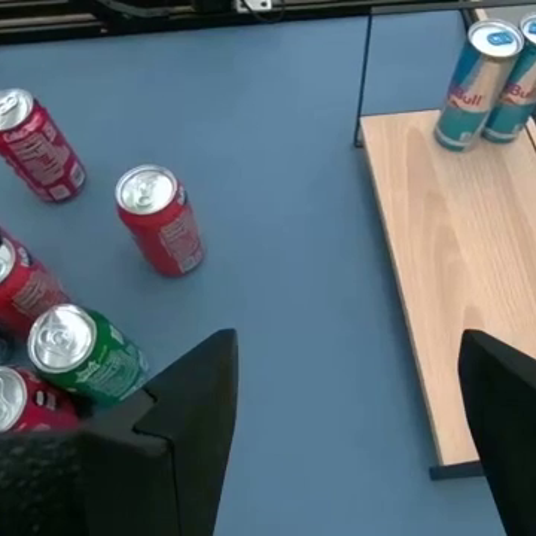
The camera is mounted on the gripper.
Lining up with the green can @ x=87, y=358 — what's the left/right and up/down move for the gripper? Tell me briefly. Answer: That's 17.7 centimetres left and 13.1 centimetres down.
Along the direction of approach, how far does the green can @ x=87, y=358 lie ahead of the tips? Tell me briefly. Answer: 21.6 centimetres more.
